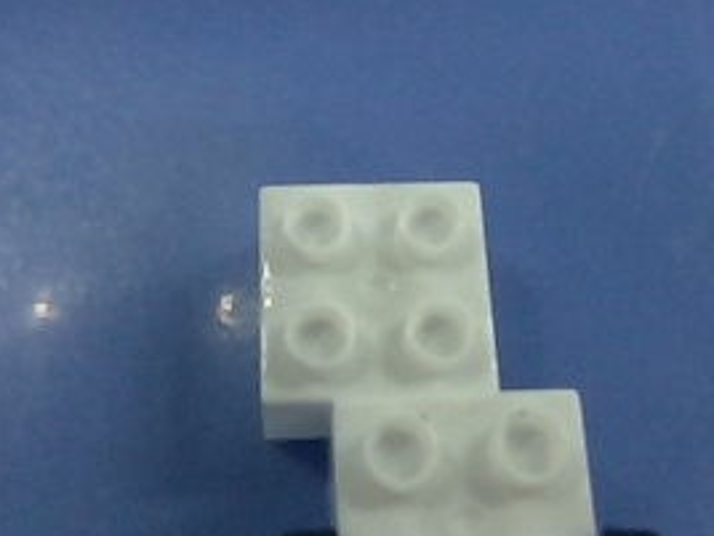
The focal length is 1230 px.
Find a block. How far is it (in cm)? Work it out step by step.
Pixel: (376, 284)
Edges: (262, 313), (488, 307)
Size in pixels = sqrt((488 - 262)**2 + (313 - 307)**2) = 226 px
Real size ~ 3.1 cm
Depth = focal length * real size / size in pixels = 1230 * 3.1 / 226 = 16.9 cm
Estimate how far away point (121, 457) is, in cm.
17.7
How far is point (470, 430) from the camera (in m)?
0.15
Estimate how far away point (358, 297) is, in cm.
16.7
